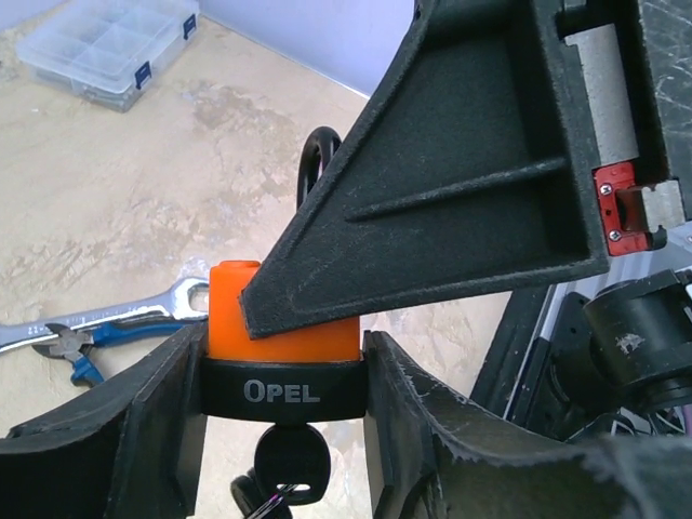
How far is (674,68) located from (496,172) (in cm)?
3.5

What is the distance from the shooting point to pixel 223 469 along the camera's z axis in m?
0.35

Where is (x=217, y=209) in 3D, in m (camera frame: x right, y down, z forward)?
(-0.136, -0.053, 0.482)

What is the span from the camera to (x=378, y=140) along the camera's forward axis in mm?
111

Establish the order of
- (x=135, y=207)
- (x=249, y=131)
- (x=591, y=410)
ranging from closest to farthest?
(x=591, y=410)
(x=135, y=207)
(x=249, y=131)

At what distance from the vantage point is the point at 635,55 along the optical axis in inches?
3.74

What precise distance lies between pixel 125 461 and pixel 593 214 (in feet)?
0.32

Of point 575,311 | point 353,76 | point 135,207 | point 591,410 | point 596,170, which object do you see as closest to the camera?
point 596,170

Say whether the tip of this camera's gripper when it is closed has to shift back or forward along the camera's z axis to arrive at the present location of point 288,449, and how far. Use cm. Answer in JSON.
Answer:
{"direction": "back", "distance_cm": 2.2}

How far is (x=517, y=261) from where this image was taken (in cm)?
10.7

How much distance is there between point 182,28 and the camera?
0.58 m

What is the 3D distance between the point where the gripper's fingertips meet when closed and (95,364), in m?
0.30

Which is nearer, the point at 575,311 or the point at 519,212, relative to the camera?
the point at 519,212

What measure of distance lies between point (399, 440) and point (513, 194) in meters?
0.06

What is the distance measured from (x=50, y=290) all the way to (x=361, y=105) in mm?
434

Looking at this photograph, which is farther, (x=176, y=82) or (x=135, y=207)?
(x=176, y=82)

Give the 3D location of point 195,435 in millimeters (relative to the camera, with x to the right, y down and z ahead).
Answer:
(-37, 43, 110)

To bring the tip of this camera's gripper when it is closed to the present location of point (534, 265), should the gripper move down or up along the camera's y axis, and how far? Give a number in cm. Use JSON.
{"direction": "up", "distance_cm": 2.4}

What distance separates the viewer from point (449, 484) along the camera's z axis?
0.180ft

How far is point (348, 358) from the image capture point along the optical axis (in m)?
0.12

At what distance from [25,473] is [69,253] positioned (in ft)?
1.44

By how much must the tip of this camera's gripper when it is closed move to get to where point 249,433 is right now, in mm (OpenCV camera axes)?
(-60, 114, 221)

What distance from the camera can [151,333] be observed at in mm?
385

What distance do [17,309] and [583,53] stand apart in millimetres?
444

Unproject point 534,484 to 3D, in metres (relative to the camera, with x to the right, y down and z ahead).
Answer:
(0.017, 0.020, 0.042)

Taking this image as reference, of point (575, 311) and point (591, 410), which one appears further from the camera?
point (575, 311)

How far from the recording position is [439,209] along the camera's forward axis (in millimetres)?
108
